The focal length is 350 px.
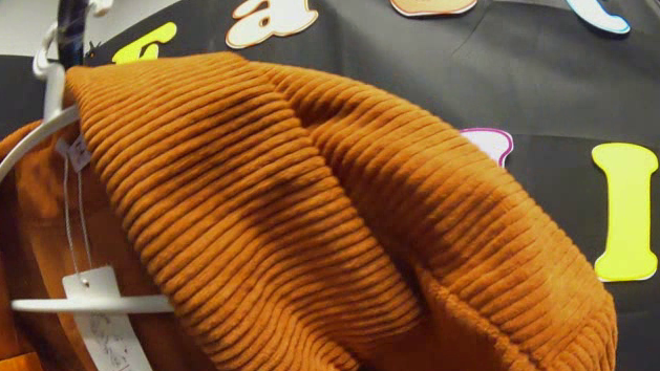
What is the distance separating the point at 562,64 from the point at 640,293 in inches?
20.98

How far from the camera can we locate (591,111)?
1.576 feet

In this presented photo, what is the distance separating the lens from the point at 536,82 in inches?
20.80

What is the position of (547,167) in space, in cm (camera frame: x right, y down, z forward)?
(36.2, -5.9, 48.5)

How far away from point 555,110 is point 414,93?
26.5 cm

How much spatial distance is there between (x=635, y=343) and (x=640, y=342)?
0.050 ft

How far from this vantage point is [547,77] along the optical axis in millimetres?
524

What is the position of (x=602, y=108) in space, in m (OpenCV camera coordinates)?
(0.506, -0.220, 0.474)

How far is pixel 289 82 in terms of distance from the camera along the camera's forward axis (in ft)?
0.300

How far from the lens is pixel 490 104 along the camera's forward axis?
1.794 ft

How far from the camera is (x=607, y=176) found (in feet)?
1.452

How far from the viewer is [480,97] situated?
556mm

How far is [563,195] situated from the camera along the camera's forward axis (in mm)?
468

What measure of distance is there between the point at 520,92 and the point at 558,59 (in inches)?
5.99

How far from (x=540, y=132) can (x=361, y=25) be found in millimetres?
440

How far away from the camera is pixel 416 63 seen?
60.7cm

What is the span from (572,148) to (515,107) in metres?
0.130

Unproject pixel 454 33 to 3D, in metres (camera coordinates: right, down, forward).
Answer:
(0.238, -0.382, 0.596)
